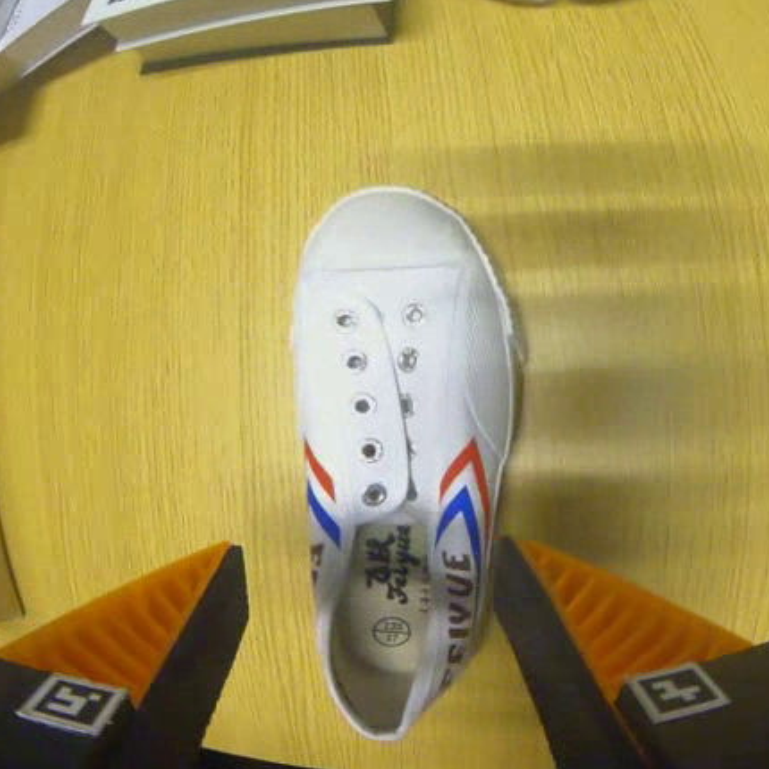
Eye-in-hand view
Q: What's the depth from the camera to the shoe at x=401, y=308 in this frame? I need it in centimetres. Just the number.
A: 21.5
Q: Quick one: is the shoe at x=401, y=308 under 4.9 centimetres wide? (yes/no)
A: No.
